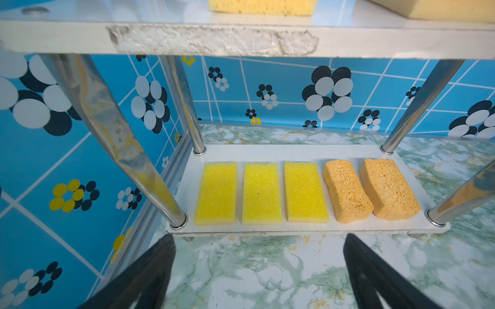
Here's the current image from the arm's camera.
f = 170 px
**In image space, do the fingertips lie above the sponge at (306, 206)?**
No.

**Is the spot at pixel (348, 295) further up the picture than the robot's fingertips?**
No.

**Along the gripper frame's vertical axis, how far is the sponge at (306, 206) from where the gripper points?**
14.2 cm down.

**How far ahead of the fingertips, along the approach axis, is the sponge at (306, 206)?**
16.3 cm.

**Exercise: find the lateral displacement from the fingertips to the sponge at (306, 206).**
8.8 cm right.

